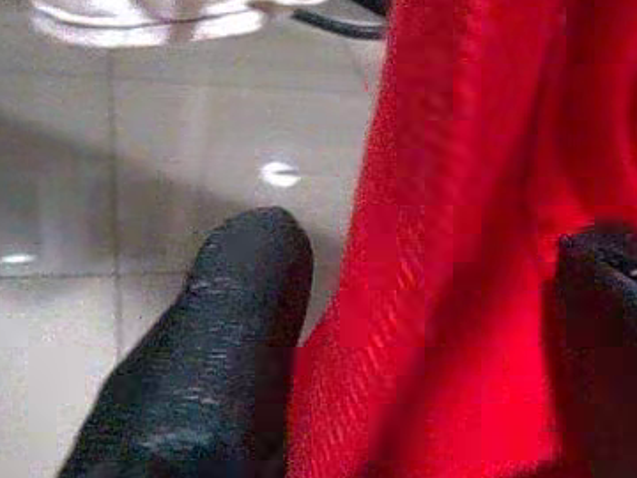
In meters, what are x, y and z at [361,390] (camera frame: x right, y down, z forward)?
(0.005, 0.017, 0.082)

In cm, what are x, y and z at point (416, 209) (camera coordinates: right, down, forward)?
(1.0, -0.3, 7.5)

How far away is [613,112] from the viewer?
0.328ft

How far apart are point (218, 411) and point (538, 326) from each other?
0.055m

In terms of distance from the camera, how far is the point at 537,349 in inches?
3.75

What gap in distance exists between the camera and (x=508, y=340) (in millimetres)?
94

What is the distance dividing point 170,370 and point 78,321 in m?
0.912

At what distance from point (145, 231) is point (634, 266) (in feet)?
3.284

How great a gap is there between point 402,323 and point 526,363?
25mm

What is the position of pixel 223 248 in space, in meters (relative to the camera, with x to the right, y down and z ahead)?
(-0.010, 0.001, 0.079)

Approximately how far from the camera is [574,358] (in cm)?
8.1

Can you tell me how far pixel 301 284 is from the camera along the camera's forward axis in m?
0.080

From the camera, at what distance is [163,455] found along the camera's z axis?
2.26 inches

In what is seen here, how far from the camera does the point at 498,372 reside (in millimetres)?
93

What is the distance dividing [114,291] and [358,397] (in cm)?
92.0

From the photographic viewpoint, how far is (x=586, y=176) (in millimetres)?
105

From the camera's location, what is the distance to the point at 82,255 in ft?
3.245
